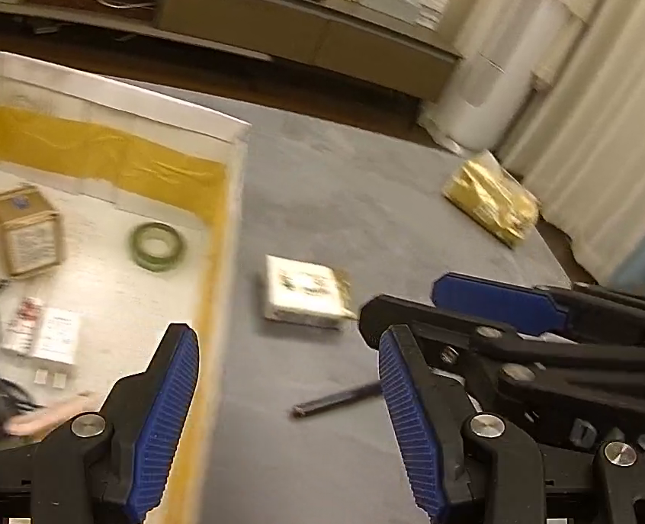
Q1. How much deeper does point (x=607, y=124) sit in the image than point (x=14, y=409) in m? Round it. Number only.
A1. 1.35

Q2. If you measured straight from point (x=481, y=438) to point (x=607, y=124) with a ruler, what would you get in m? Round it. Number only.
A2. 1.95

Q3. how far behind point (x=571, y=428), depth-wise, is point (x=152, y=50) in m? Round it. Number only.
A3. 1.47

Q4. Depth reading at point (x=481, y=438) in m? Round it. Number only.
A4. 0.08

Q5. Determine whether point (x=587, y=43) is located at a distance greater than 0.9m from the camera.
A5. Yes

